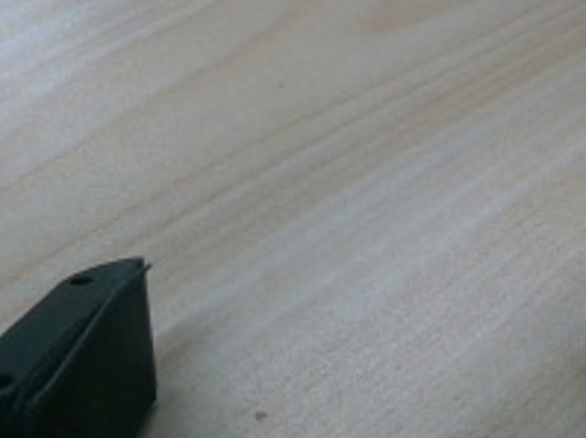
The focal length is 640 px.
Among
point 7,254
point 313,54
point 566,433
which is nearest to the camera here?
point 566,433

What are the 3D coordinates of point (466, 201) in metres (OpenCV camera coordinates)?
(0.033, -0.003, 0.121)

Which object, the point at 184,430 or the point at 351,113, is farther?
the point at 351,113

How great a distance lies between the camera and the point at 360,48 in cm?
14.4

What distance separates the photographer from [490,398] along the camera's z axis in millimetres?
100

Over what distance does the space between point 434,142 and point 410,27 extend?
0.110 ft

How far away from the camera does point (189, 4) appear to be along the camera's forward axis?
0.505 feet

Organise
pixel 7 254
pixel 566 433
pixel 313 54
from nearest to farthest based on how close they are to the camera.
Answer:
1. pixel 566 433
2. pixel 7 254
3. pixel 313 54

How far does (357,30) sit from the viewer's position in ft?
0.481

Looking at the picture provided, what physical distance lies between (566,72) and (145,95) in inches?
3.58

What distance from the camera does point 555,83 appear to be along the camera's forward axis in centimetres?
13.6

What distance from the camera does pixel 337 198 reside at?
0.123 metres

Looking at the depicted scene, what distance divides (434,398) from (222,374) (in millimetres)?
35

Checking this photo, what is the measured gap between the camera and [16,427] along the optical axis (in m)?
0.061

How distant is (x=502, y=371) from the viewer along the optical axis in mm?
103

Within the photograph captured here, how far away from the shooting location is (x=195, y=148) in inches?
5.16

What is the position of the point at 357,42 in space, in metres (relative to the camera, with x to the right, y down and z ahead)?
(0.015, -0.039, 0.145)

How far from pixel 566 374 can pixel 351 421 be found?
37mm

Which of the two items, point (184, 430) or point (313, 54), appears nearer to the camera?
point (184, 430)

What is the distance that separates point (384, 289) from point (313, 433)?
28 mm

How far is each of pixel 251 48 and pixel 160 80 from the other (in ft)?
0.070

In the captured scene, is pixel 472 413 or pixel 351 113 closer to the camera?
pixel 472 413

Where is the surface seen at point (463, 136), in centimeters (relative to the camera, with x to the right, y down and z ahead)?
(3.5, -1.7, 12.9)
